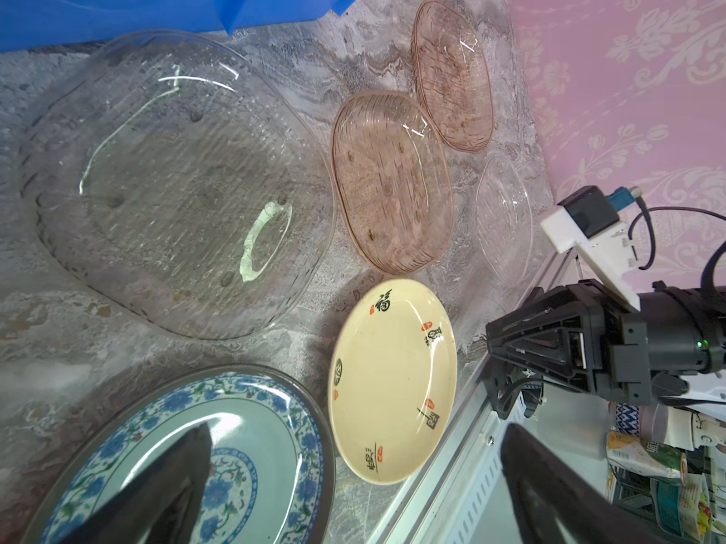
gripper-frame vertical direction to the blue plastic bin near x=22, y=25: up
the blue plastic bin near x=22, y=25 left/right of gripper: left
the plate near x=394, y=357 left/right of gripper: right
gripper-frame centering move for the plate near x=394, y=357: 36 millimeters right and 100 millimeters down
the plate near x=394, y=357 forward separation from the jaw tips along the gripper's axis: 146 millimeters
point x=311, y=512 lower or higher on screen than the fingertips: lower
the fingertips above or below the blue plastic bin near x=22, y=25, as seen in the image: below
